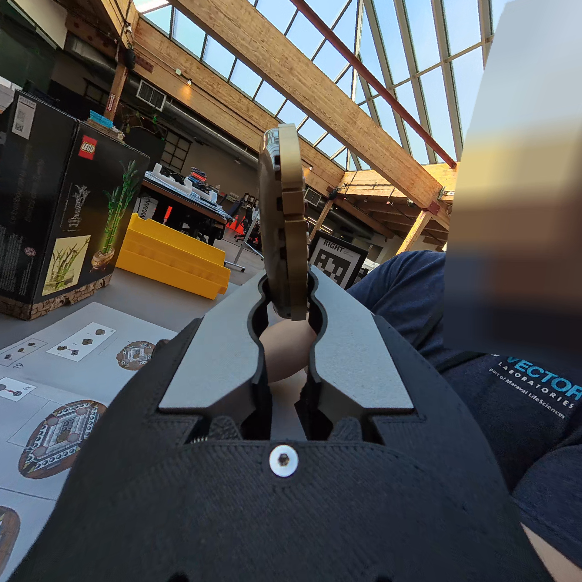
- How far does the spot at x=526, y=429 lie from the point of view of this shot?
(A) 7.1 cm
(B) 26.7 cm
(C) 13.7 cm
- B
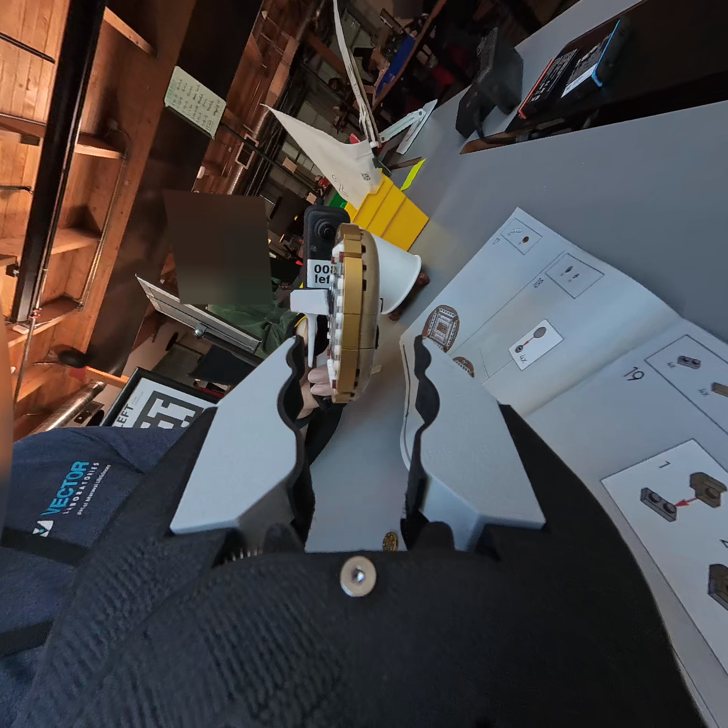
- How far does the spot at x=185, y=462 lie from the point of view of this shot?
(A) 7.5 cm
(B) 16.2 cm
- A
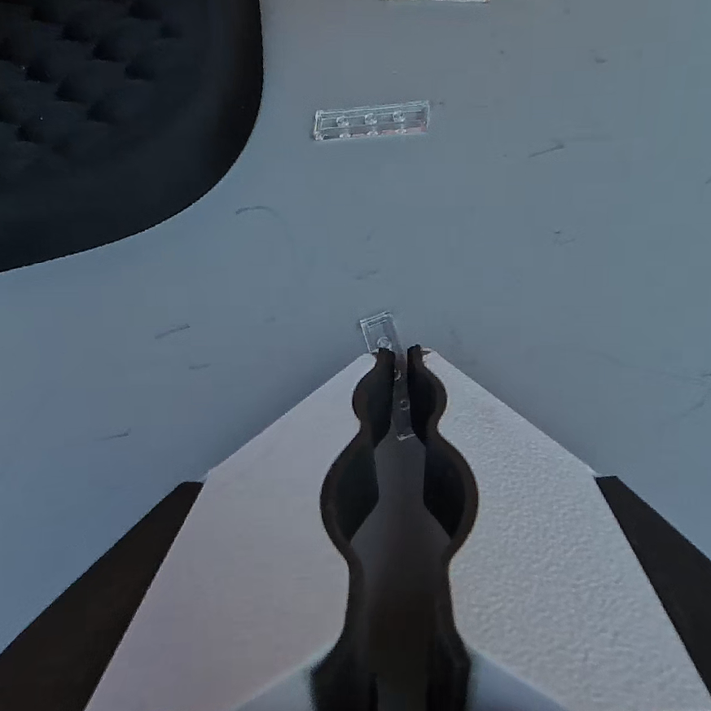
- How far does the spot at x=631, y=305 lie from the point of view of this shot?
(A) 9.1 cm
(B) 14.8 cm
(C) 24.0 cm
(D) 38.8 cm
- B
